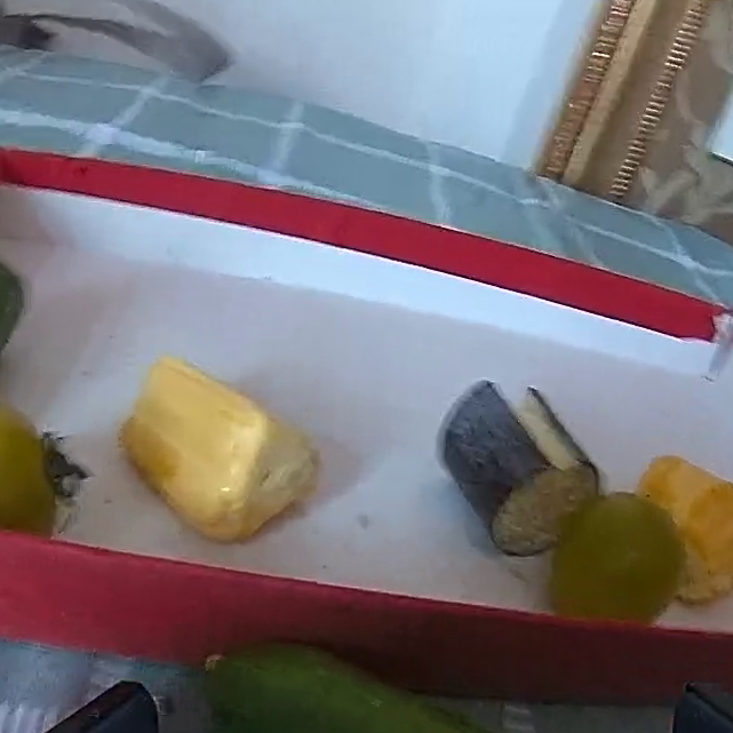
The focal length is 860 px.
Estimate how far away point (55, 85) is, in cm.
42.6
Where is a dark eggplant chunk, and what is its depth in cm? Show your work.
Position in the image: (518, 467)
Endpoints: (467, 500), (564, 428)
Apparent size = √((564 - 467)² + (500 - 428)²) = 121 px
True size ≈ 3.2 cm
Distance = focal length × true size / apparent size = 860 × 3.2 / 121 = 22.7 cm
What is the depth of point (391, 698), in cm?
14.8
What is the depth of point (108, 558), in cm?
14.2
